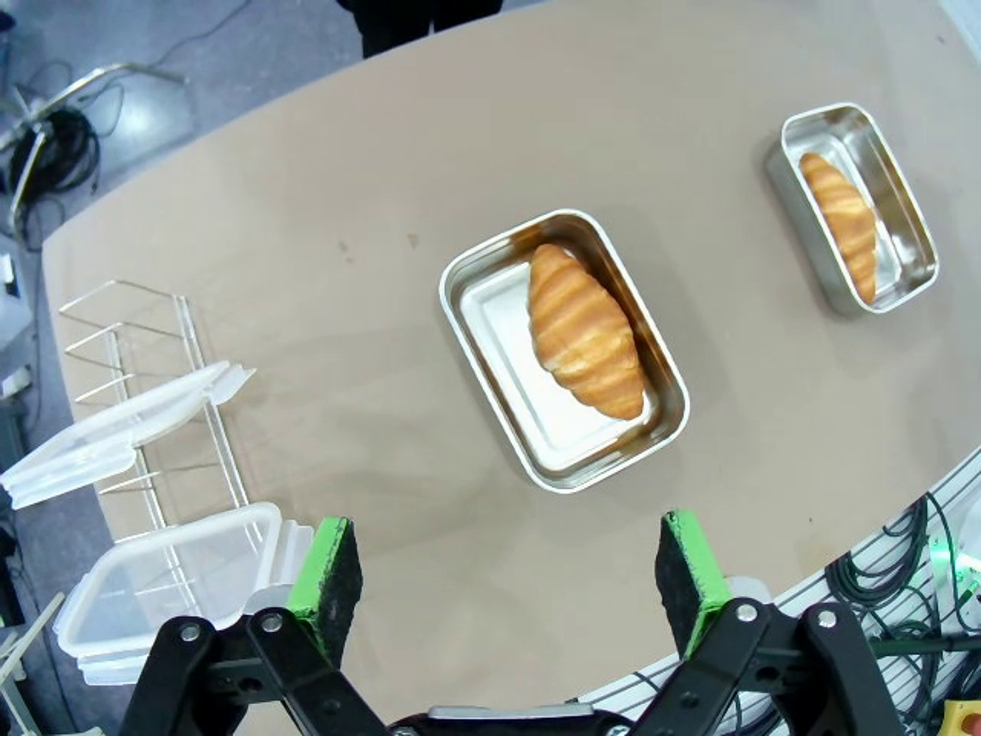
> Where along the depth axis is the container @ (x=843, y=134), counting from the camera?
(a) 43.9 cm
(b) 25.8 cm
(a)
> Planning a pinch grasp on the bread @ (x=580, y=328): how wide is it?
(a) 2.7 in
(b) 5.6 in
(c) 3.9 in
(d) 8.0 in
(a)
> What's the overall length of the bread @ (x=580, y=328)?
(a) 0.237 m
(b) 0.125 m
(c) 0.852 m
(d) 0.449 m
(b)
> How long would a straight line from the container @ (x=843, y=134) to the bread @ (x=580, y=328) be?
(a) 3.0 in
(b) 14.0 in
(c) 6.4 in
(b)
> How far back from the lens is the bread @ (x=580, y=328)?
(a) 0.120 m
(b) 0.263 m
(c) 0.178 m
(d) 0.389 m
(d)
